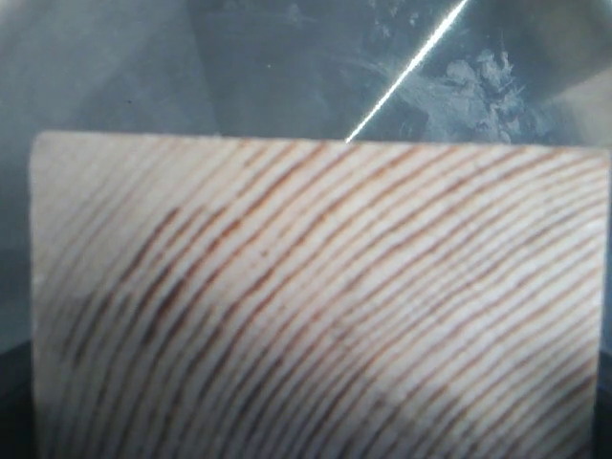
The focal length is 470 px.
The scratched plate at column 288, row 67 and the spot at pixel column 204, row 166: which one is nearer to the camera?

the spot at pixel column 204, row 166

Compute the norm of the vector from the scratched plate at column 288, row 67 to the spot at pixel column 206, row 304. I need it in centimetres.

9.7 centimetres

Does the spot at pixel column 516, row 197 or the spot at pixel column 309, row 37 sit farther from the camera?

the spot at pixel column 309, row 37

